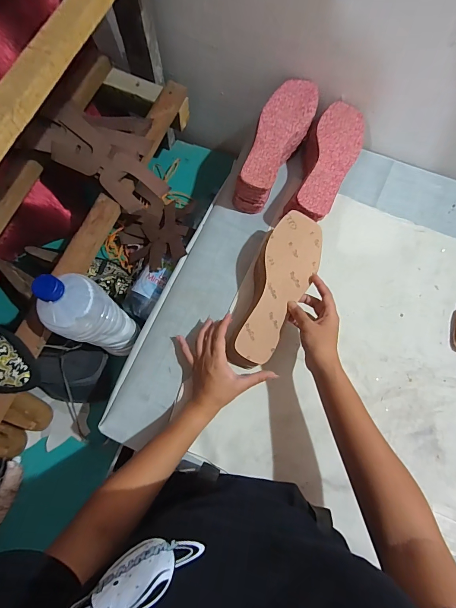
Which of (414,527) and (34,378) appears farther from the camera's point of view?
(34,378)

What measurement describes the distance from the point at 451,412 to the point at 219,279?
1.414ft

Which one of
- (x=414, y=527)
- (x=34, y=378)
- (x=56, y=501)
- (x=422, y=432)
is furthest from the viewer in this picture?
(x=56, y=501)

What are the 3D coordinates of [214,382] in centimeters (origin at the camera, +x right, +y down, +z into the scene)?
(-1.9, 11.1, 45.4)

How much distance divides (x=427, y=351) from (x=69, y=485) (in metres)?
0.678

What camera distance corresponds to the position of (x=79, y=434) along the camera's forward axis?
62.5cm

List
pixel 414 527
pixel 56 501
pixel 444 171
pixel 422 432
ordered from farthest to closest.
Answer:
1. pixel 444 171
2. pixel 56 501
3. pixel 422 432
4. pixel 414 527

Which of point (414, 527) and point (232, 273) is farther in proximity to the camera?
point (232, 273)

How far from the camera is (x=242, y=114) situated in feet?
2.406

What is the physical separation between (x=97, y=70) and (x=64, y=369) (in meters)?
0.576

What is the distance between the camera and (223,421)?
49.0cm

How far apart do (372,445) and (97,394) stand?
0.500 metres

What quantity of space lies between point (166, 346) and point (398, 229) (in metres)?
0.477

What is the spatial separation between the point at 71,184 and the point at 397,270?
2.153ft

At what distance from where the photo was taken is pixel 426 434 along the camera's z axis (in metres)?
0.500

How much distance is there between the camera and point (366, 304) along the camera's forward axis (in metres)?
0.566

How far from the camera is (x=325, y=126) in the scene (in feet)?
1.889

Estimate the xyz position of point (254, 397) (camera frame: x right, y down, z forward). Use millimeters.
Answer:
(41, 146, 504)

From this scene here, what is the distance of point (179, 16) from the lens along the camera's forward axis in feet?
1.891

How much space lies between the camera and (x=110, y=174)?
0.544 meters

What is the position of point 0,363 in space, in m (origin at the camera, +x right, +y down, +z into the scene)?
(-0.298, 0.078, 0.423)

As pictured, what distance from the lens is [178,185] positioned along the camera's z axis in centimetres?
79.6
